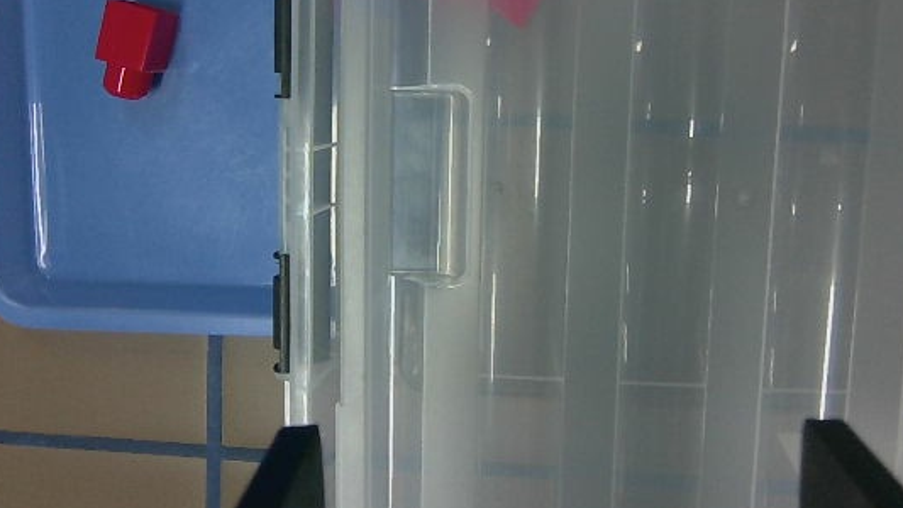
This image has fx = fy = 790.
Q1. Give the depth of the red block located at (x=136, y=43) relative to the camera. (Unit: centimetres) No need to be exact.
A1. 47 centimetres.

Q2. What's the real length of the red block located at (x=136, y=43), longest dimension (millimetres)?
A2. 57 millimetres.

